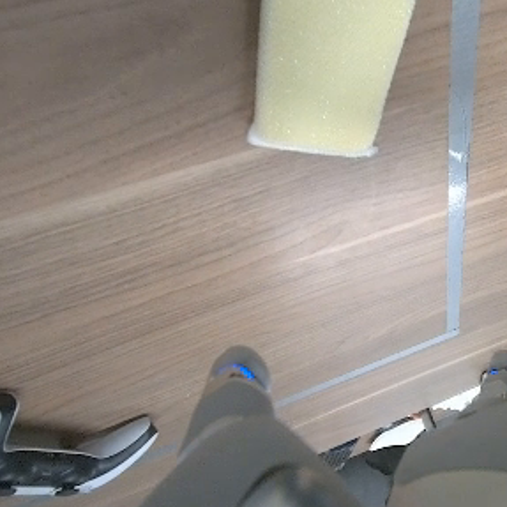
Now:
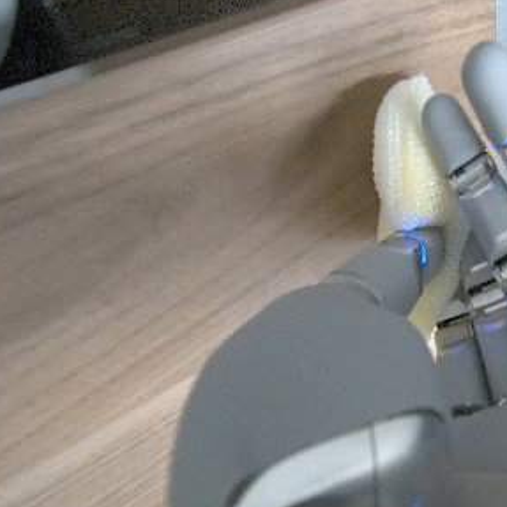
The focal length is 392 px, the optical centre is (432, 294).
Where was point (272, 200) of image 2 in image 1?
[248, 45]
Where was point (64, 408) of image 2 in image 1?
[91, 164]
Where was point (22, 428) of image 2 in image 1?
[63, 169]
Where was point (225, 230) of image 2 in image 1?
[210, 60]
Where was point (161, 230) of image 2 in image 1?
[163, 47]
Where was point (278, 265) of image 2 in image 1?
[251, 100]
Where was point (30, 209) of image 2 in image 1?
[73, 7]
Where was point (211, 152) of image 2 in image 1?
out of view
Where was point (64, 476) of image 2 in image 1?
[90, 215]
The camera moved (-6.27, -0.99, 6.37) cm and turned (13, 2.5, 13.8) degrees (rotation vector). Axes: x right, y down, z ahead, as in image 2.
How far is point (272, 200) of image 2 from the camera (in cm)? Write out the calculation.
Same point in image 1: (248, 45)
Lens distortion: small, but non-square pixels can throw off triangulation
Estimated depth ≈ 15.8 cm
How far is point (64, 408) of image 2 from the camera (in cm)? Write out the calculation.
Same point in image 1: (91, 164)
Lens distortion: small, but non-square pixels can throw off triangulation
Estimated depth ≈ 15.5 cm
